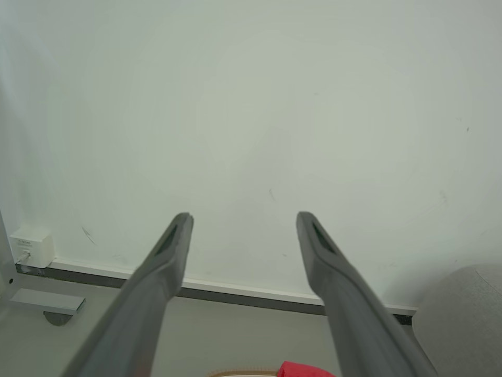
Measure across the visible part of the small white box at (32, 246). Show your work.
Actual size ≈ 10.4 cm
Opposite edges: (32, 228), (32, 266)
Size in pixels = 266 - 228 = 38 px
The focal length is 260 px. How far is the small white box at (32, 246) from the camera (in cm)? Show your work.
Depth = focal length × actual size / size in pixels = 260 × 10.4 / 38 = 71.2 cm
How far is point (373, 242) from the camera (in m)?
0.681
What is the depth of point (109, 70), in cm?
52.8
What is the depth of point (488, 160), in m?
0.579
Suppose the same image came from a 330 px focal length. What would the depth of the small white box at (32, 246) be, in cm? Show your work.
Depth = focal length × actual size / size in pixels = 330 × 10.4 / 38 = 90.3 cm
